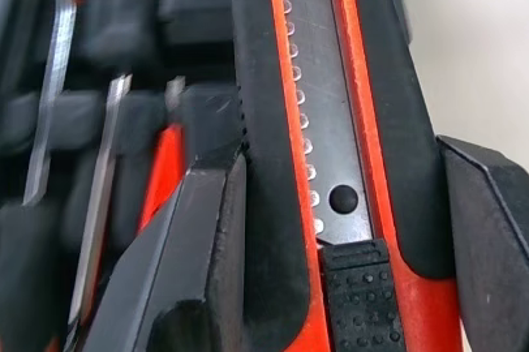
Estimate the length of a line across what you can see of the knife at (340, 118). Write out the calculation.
Actual span ~ 3.6 cm
Edge pixels: (244, 121), (428, 116)
Span in the image = sqrt((428 - 244)**2 + (121 - 116)**2) = 184 px
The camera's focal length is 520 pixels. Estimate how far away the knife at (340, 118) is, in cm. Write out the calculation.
Distance from the camera = focal length * actual span / span in the image = 520 * 3.6 / 184 = 10.2 cm
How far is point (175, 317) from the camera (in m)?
0.059
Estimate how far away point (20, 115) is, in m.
0.170
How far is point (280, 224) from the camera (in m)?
0.091
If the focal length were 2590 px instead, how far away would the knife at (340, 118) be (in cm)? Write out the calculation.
Distance from the camera = focal length * actual span / span in the image = 2590 * 3.6 / 184 = 50.7 cm
